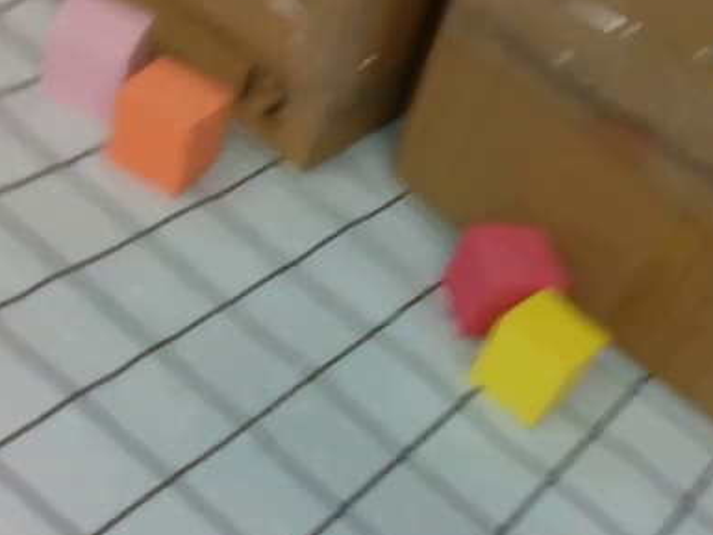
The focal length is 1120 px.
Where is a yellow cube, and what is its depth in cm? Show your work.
Location: (543, 343)
Edge pixels: (495, 401), (573, 307)
Span in the image = √((573 - 495)² + (401 - 307)²) = 122 px
True span ≈ 4.9 cm
Depth = focal length × true span / span in the image = 1120 × 4.9 / 122 = 45.0 cm
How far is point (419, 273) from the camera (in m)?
0.493
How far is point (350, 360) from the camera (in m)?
0.446
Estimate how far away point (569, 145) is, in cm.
45.3
